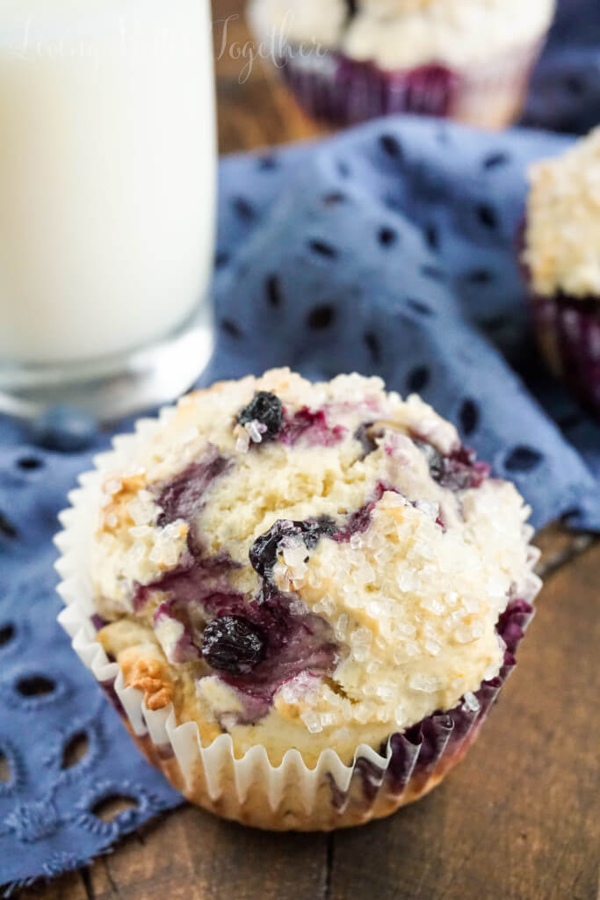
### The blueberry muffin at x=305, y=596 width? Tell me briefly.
Best guess: 6.7 centimeters.

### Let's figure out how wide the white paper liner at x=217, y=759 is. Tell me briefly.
I'd estimate 6.1 centimeters.

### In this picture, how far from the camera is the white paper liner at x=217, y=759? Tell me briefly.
About 20.6 centimeters from the camera.

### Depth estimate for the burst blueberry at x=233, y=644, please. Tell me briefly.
About 20.1 centimeters from the camera.

